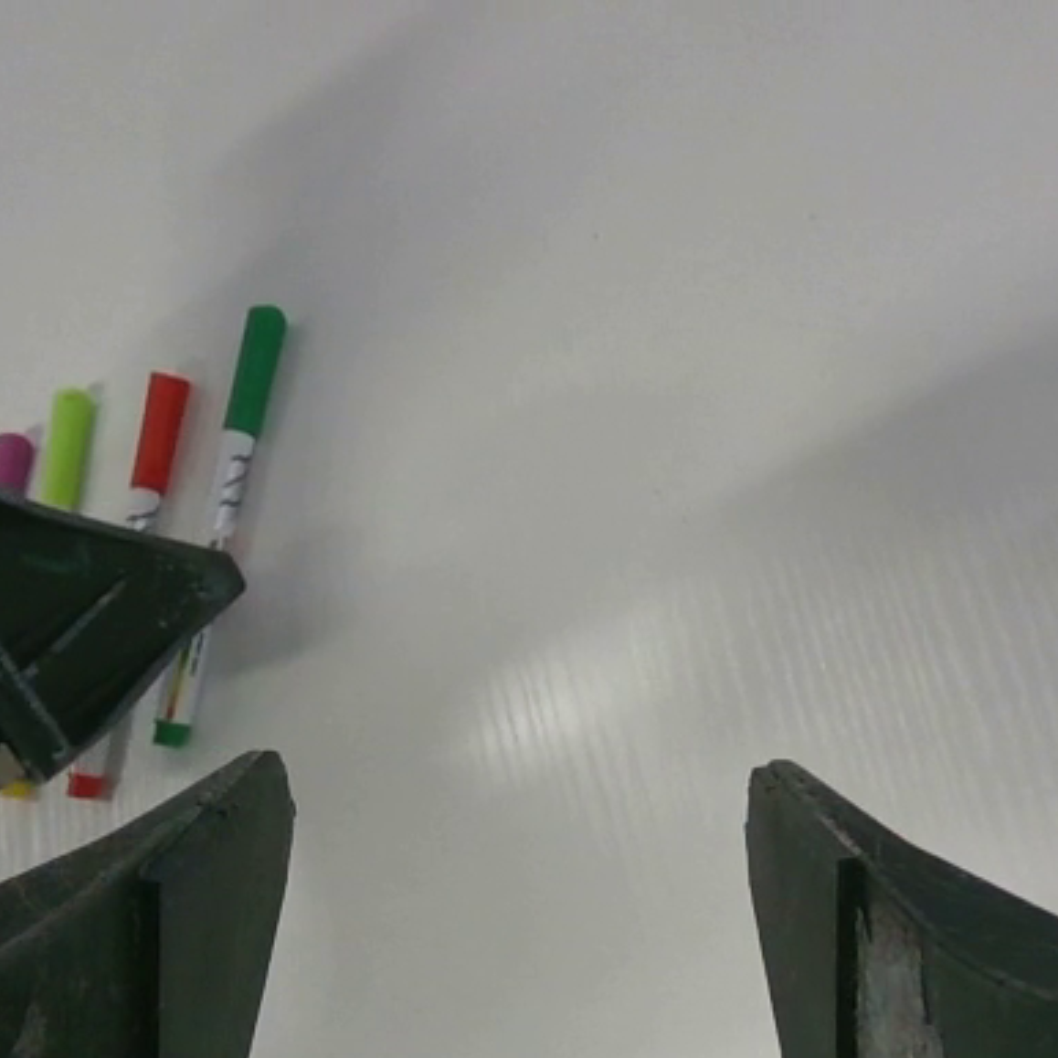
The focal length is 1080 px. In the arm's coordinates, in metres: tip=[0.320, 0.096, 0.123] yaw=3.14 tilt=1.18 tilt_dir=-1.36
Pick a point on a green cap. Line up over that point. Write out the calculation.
Green cap: at (261, 335)
Going straight down, the gripper lands at: (769, 829)
Gap right in the image ~ -0.152 m
Gap up in the image ~ 0.157 m
Image right, in the arm's axes = (cos(yaw), sin(yaw)) = (cos(3.14), sin(3.14)) = (-1.000, 0.002)
Image up, in the arm's axes = (-sin(yaw), cos(yaw)) = (-0.002, -1.000)
Move = gap right * image right + gap up * image up = -0.152 * (-1.000, 0.002) + 0.157 * (-0.002, -1.000) = (0.152, -0.157) m
Goal = tip + move = (0.320, 0.096) + (0.152, -0.157) = (0.472, -0.061) m
Distance to move = sqrt(0.152**2 + (-0.157)**2) = 0.219 m
Lined up before the move (within 0.02 m)? 0.219 >= 0.02, so no
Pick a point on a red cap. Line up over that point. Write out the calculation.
Red cap: at (165, 398)
Going straight down, the gripper lands at: (769, 829)
Gap right in the image ~ -0.190 m
Gap up in the image ~ 0.143 m
Image right, in the arm's axes = (cos(yaw), sin(yaw)) = (cos(3.14), sin(3.14)) = (-1.000, 0.002)
Image up, in the arm's axes = (-sin(yaw), cos(yaw)) = (-0.002, -1.000)
Move = gap right * image right + gap up * image up = -0.190 * (-1.000, 0.002) + 0.143 * (-0.002, -1.000) = (0.190, -0.143) m
Goal = tip + move = (0.320, 0.096) + (0.190, -0.143) = (0.510, -0.047) m
Distance to move = sqrt(0.190**2 + (-0.143)**2) = 0.238 m
Lined up before the move (within 0.02 m)? 0.238 >= 0.02, so no
